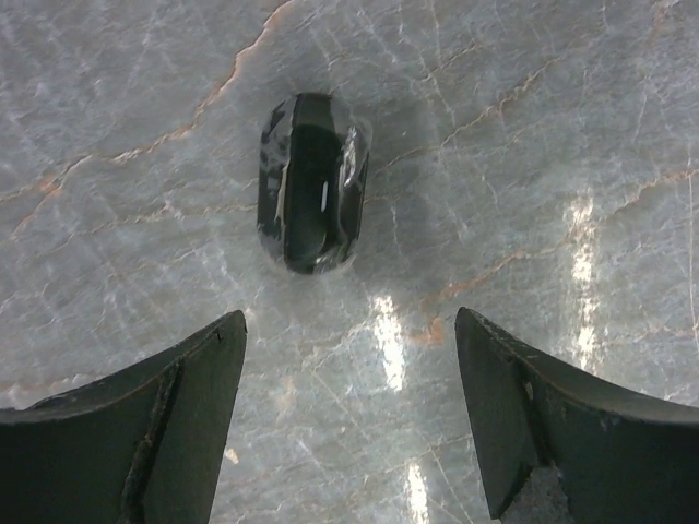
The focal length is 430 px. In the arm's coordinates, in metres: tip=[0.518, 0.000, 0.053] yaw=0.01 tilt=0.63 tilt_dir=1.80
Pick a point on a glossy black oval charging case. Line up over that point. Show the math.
Glossy black oval charging case: pixel (314, 146)
Going straight down, the gripper lands at: (365, 284)
Offset right in the image ~ -0.013 m
Offset up in the image ~ 0.057 m
Image right, in the arm's axes = (cos(yaw), sin(yaw)) = (cos(0.01), sin(0.01)) = (1.000, 0.010)
Image up, in the arm's axes = (-sin(yaw), cos(yaw)) = (-0.010, 1.000)
Move = offset right * image right + offset up * image up = -0.013 * (1.000, 0.010) + 0.057 * (-0.010, 1.000) = (-0.014, 0.057) m
New position = tip + move = (0.518, 0.000) + (-0.014, 0.057) = (0.504, 0.057) m
Distance to move = sqrt((-0.014)**2 + 0.057**2) = 0.059 m
Lined up already (within 0.02 m)? 0.059 >= 0.02, so no
